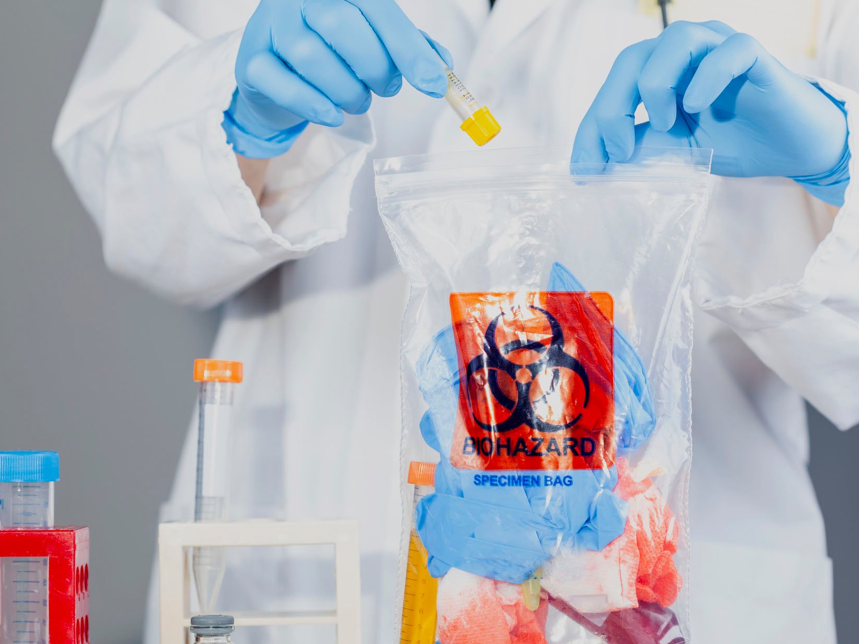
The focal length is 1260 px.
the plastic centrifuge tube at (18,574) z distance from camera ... 566 millimetres
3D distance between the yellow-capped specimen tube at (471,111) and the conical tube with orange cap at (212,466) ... 221 millimetres
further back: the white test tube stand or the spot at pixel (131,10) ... the spot at pixel (131,10)
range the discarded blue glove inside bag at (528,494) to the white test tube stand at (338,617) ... 138 millimetres
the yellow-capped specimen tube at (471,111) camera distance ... 586 millimetres
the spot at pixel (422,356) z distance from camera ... 531 millimetres
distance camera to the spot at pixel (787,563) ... 767 millimetres
